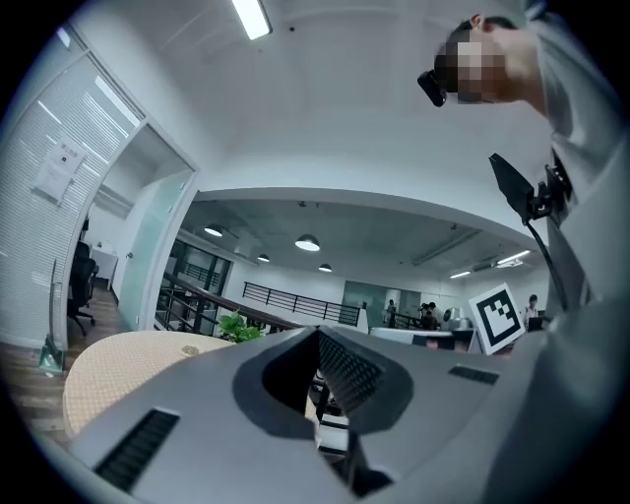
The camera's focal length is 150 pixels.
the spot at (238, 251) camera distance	4.72 metres
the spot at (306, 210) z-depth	4.23 metres
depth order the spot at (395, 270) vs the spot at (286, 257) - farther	the spot at (286, 257)
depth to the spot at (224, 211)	4.67 metres
